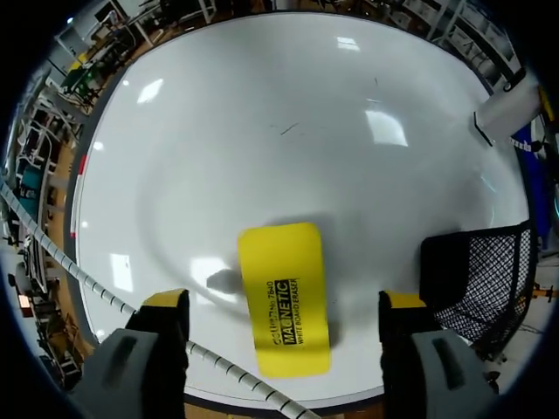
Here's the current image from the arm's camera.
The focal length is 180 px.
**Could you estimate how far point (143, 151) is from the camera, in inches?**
6 inches

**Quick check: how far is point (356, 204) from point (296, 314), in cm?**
9 centimetres

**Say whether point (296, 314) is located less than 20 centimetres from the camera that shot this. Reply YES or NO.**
YES

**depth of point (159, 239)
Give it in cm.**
14 centimetres

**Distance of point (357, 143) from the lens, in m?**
0.14 metres

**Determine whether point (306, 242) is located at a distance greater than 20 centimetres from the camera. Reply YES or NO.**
NO

